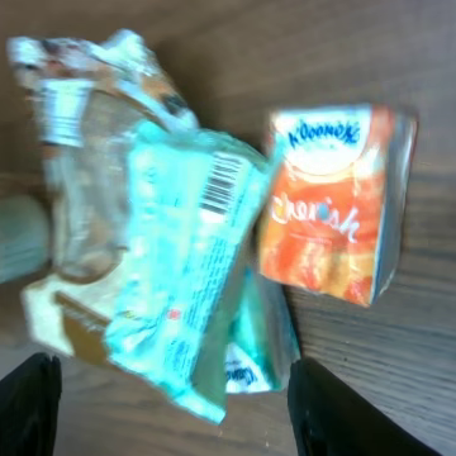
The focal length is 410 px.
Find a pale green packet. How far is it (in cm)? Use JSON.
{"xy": [200, 176], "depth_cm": 17.9}
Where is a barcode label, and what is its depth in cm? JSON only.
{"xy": [219, 196], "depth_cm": 17.4}
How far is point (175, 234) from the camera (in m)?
0.188
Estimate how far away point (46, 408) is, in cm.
8.0
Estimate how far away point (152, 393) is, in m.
0.290
